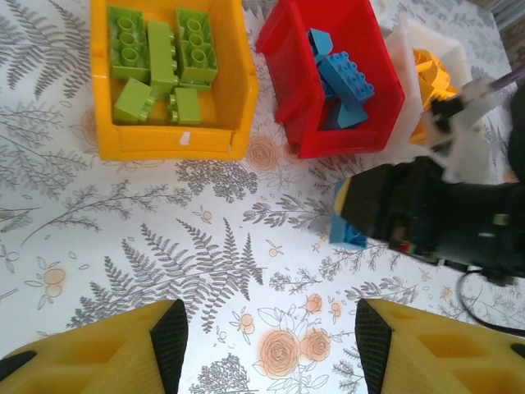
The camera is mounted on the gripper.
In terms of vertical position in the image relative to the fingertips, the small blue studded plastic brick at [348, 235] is further up.
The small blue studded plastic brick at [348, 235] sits 21 centimeters from the gripper's fingertips.
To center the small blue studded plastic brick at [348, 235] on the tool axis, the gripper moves 7 centimeters right and 9 centimeters down.
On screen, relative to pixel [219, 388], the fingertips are higher.
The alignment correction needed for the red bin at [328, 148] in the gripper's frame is 6 centimeters right and 3 centimeters down.
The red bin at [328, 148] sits 26 centimeters from the gripper's fingertips.
